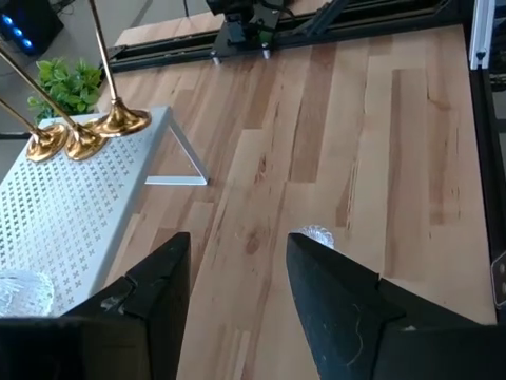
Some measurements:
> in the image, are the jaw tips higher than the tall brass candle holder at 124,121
no
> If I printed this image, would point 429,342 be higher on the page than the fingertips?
no
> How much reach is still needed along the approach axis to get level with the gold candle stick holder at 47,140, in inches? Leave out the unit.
14.0
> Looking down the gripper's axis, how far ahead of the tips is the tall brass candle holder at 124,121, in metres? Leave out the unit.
0.269
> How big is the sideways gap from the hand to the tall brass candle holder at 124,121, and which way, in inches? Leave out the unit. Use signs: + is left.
3.8
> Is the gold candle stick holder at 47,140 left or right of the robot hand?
left
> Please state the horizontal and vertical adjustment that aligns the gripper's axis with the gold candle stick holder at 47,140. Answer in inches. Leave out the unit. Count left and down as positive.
[8.8, 1.3]
